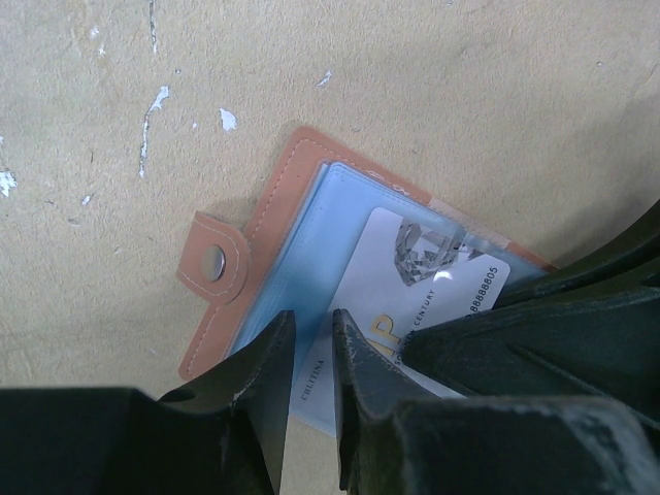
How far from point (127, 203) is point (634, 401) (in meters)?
0.18

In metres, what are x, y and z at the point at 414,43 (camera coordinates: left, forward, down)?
(-0.029, 0.145, -0.075)

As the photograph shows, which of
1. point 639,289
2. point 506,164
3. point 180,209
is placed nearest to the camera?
point 639,289

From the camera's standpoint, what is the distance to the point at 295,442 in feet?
0.56

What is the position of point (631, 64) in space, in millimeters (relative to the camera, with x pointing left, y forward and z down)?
(-126, 169, -79)

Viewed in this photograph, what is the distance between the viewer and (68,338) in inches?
5.46

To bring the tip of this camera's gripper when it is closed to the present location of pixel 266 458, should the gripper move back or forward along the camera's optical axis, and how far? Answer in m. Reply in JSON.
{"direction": "back", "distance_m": 0.068}

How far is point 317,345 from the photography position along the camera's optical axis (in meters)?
0.15

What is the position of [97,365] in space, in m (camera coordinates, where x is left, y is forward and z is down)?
(0.086, 0.143, 0.041)

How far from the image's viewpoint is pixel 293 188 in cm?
14.4

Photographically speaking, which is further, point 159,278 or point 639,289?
point 159,278

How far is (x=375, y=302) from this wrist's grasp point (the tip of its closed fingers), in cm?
2.4

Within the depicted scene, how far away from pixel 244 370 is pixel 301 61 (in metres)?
0.10

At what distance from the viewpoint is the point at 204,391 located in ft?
0.24

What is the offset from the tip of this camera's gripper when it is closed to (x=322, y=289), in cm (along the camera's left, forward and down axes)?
(-0.3, -0.1, -1.1)

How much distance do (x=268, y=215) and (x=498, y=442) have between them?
12.3cm

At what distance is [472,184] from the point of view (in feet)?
0.54

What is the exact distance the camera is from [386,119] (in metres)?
0.15

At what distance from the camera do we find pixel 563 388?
0.13 meters

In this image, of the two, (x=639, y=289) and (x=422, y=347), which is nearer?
(x=639, y=289)

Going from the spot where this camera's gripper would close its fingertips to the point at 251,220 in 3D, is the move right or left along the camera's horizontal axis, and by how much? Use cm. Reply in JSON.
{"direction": "left", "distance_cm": 2.2}

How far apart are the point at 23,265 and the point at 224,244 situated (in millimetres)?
64

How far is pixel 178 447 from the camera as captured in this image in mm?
43

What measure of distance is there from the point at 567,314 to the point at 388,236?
0.210ft

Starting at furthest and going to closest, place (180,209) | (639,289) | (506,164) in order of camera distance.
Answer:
1. (506,164)
2. (180,209)
3. (639,289)

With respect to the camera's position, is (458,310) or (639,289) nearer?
(639,289)

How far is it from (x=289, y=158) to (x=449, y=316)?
85 millimetres
